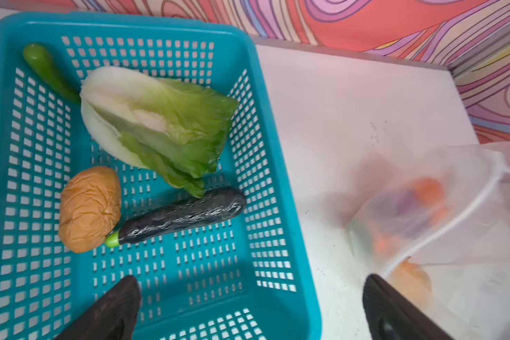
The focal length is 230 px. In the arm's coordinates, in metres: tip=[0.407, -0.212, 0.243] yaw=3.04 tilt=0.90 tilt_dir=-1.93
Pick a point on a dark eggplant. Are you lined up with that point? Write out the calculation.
Dark eggplant: at (182, 216)
Going straight down, the gripper lands at: (195, 271)
Error right in the image ~ -0.023 m
Error up in the image ~ 0.057 m
Image right, in the arm's axes = (cos(yaw), sin(yaw)) = (cos(3.04), sin(3.04)) = (-0.995, 0.101)
Image up, in the arm's axes = (-sin(yaw), cos(yaw)) = (-0.101, -0.995)
Move = error right * image right + error up * image up = -0.023 * (-0.995, 0.101) + 0.057 * (-0.101, -0.995) = (0.017, -0.059) m
New position = tip + move = (0.407, -0.212) + (0.017, -0.059) = (0.424, -0.271) m
Length of the move = sqrt(0.017**2 + (-0.059)**2) = 0.061 m
Lined up (within 0.02 m)? 0.061 >= 0.02, so no
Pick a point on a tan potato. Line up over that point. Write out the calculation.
Tan potato: at (89, 209)
Going straight down, the gripper lands at: (195, 271)
Error right in the image ~ -0.113 m
Error up in the image ~ 0.057 m
Image right, in the arm's axes = (cos(yaw), sin(yaw)) = (cos(3.04), sin(3.04)) = (-0.995, 0.101)
Image up, in the arm's axes = (-sin(yaw), cos(yaw)) = (-0.101, -0.995)
Move = error right * image right + error up * image up = -0.113 * (-0.995, 0.101) + 0.057 * (-0.101, -0.995) = (0.107, -0.068) m
New position = tip + move = (0.407, -0.212) + (0.107, -0.068) = (0.514, -0.280) m
Length of the move = sqrt(0.107**2 + (-0.068)**2) = 0.127 m
Lined up already (within 0.02 m)? 0.127 >= 0.02, so no
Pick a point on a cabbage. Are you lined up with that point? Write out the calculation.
Cabbage: at (154, 123)
Going straight down, the gripper lands at: (195, 271)
Error right in the image ~ -0.061 m
Error up in the image ~ 0.134 m
Image right, in the arm's axes = (cos(yaw), sin(yaw)) = (cos(3.04), sin(3.04)) = (-0.995, 0.101)
Image up, in the arm's axes = (-sin(yaw), cos(yaw)) = (-0.101, -0.995)
Move = error right * image right + error up * image up = -0.061 * (-0.995, 0.101) + 0.134 * (-0.101, -0.995) = (0.047, -0.139) m
New position = tip + move = (0.407, -0.212) + (0.047, -0.139) = (0.454, -0.351) m
Length of the move = sqrt(0.047**2 + (-0.139)**2) = 0.147 m
Lined up (within 0.02 m)? 0.147 >= 0.02, so no
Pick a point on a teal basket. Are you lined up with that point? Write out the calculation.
Teal basket: at (118, 26)
Going straight down, the gripper lands at: (195, 271)
Error right in the image ~ -0.112 m
Error up in the image ~ 0.236 m
Image right, in the arm's axes = (cos(yaw), sin(yaw)) = (cos(3.04), sin(3.04)) = (-0.995, 0.101)
Image up, in the arm's axes = (-sin(yaw), cos(yaw)) = (-0.101, -0.995)
Move = error right * image right + error up * image up = -0.112 * (-0.995, 0.101) + 0.236 * (-0.101, -0.995) = (0.088, -0.246) m
New position = tip + move = (0.407, -0.212) + (0.088, -0.246) = (0.495, -0.458) m
Length of the move = sqrt(0.088**2 + (-0.246)**2) = 0.261 m
Lined up (within 0.02 m)? 0.261 >= 0.02, so no
